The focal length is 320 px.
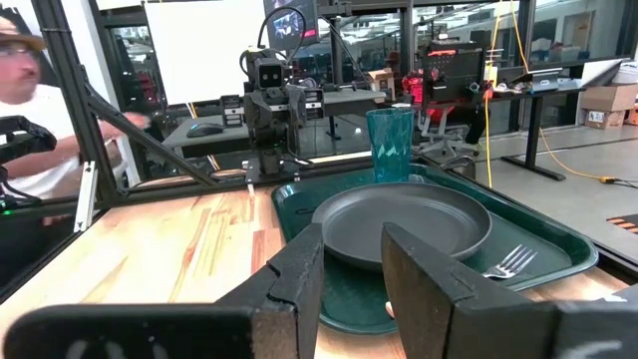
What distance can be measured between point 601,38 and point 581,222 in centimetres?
301.1

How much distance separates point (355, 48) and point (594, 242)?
3.340 m

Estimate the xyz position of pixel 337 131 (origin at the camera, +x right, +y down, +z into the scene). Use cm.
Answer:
(11.7, -51.8, 348.9)

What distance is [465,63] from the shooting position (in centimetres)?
222.6

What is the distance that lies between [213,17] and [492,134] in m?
3.200

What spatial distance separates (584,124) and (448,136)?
2111 millimetres

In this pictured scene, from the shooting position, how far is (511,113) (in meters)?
3.612

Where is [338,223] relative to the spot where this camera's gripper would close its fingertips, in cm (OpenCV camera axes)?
(0.9, 5.4, 41.2)

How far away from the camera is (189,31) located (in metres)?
2.959

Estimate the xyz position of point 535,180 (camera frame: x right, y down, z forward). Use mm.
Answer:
(1723, 17, 2626)

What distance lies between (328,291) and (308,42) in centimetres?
98.5

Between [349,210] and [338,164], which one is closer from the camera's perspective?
[349,210]

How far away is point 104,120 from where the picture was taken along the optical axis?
0.677 meters

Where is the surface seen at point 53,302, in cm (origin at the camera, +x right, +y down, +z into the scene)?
(-34.7, 15.7, 40.3)

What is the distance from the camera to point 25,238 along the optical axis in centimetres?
63.7

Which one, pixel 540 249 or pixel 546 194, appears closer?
pixel 540 249

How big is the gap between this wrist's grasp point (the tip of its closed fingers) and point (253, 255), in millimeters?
391

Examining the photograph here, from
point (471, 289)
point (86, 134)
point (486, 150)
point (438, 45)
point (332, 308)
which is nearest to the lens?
point (471, 289)

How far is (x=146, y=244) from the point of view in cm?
52.7

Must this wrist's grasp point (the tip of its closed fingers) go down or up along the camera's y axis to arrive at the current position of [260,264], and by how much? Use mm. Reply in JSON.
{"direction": "down", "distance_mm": 101}

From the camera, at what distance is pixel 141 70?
3.371m

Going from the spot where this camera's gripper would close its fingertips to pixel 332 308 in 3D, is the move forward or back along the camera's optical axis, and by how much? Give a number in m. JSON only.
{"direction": "forward", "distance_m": 0.238}

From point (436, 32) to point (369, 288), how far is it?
3.624m

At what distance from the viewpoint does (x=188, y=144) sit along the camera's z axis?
103.4 centimetres

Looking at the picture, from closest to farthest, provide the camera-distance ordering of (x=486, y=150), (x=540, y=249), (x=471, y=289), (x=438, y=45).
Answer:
(x=471, y=289) → (x=540, y=249) → (x=438, y=45) → (x=486, y=150)

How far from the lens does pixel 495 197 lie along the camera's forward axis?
523 mm

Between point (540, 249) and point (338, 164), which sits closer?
point (540, 249)
